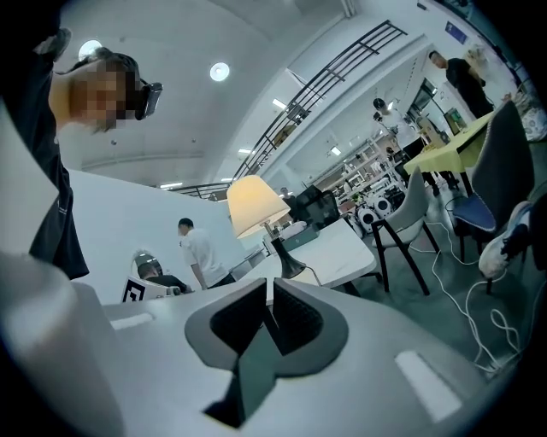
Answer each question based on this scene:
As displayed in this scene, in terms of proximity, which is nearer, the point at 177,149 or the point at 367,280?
the point at 367,280

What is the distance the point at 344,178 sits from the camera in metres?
2.753

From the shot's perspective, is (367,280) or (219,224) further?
(219,224)

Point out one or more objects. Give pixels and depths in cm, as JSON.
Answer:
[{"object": "lamp", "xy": [254, 205], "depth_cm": 37.2}]

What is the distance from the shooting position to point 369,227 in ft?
6.072

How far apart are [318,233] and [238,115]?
5184 mm

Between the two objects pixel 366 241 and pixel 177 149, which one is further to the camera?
pixel 177 149

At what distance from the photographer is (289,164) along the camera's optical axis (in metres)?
3.540

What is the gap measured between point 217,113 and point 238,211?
5153 millimetres

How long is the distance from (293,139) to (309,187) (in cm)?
219.6

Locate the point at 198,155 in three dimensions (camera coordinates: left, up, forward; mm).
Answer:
(3162, 2632, 4946)

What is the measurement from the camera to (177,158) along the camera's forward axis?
4.551 metres

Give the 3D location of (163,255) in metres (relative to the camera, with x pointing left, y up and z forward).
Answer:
(1.614, -0.601, 1.575)

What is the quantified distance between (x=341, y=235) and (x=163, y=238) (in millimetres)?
2321

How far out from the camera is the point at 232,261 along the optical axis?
7.446ft

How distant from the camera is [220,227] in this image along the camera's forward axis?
2.456 metres

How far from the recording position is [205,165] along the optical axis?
5.551 m

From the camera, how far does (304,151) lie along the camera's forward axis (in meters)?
3.300
